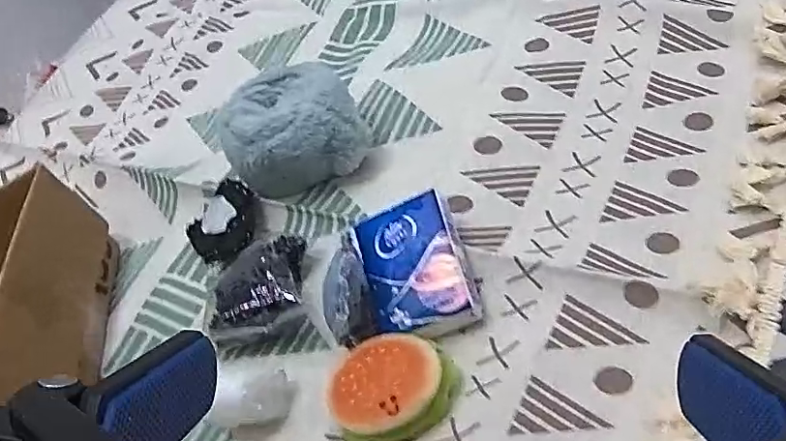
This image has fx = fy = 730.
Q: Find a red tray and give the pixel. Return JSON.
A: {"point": null}
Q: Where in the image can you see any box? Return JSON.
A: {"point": [14, 281]}
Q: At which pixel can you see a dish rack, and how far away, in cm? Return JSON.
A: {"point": null, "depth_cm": null}
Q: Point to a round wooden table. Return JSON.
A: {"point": null}
